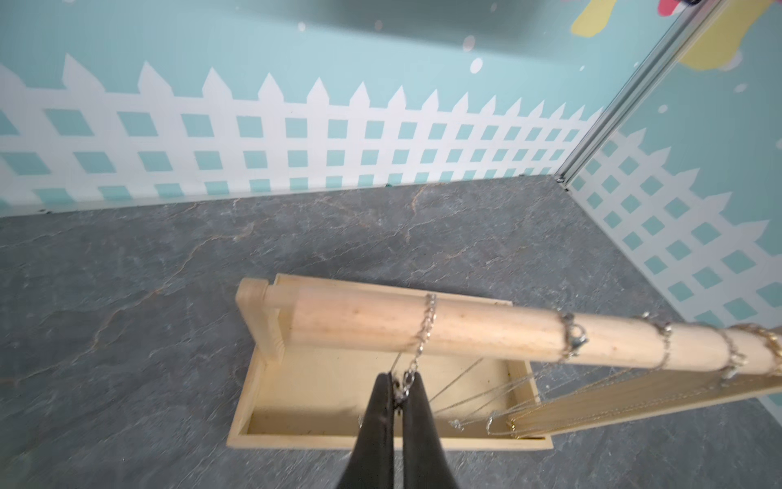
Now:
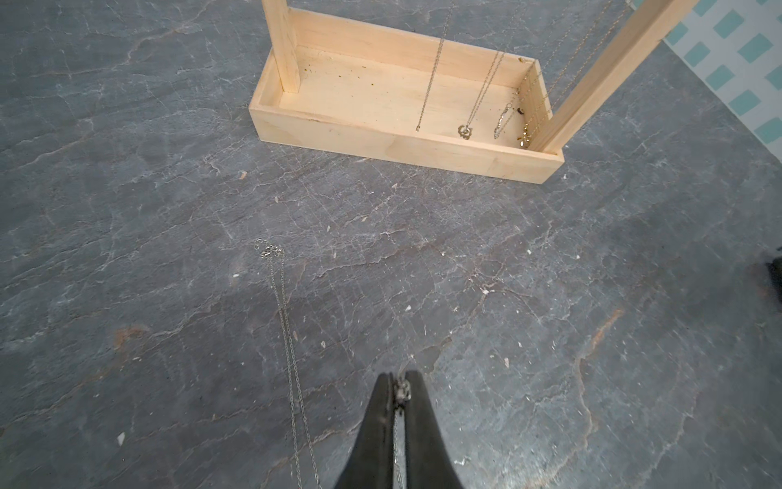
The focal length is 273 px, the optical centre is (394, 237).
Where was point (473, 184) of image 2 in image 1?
[464, 466]
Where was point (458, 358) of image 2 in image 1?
out of view
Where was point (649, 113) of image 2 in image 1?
hidden
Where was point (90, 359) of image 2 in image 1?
out of view
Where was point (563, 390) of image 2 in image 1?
out of view
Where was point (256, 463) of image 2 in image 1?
out of view
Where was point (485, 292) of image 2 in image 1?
out of view
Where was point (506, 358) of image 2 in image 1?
out of view
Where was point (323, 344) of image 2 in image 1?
out of view
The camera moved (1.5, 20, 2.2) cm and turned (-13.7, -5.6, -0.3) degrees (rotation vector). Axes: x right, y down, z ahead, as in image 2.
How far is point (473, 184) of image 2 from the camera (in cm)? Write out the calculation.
In image 1: (464, 466)
Lens distortion: small, but non-square pixels can throw off triangulation
Depth by eye ≈ 29.1 cm
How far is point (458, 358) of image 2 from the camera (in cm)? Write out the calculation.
In image 1: out of view, so can't triangulate
Depth by eye ≈ 21.6 cm
